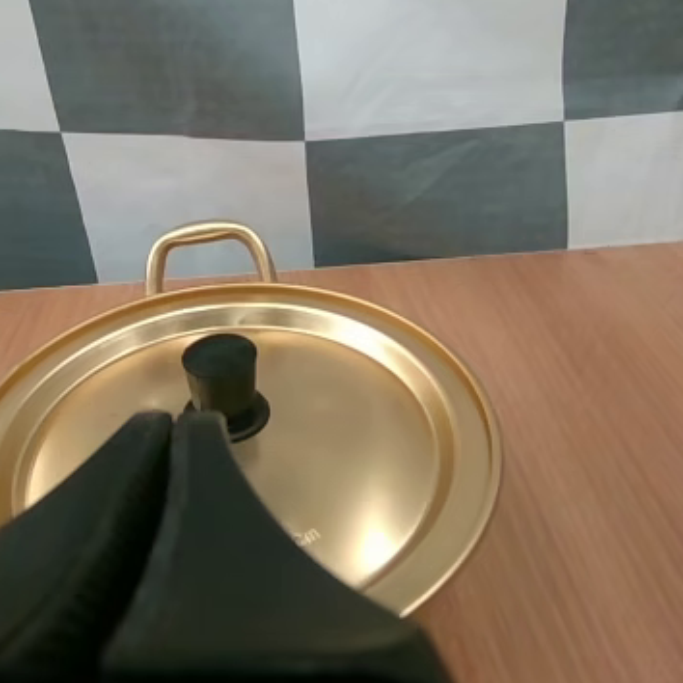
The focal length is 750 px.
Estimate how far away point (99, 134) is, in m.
0.472
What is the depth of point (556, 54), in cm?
43.6
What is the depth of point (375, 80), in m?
0.438
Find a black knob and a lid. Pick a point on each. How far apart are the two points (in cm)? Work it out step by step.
Black knob: at (222, 377), depth ≈ 22.9 cm
Lid: at (381, 431), depth ≈ 24.3 cm
Gap across the image ≈ 5.4 cm
Depth gap = 24.3 − 22.9 = 1.4 cm
Total distance = √(gap across the image² + depth gap²) = √(5.4² + 1.4²) = 5.6 cm
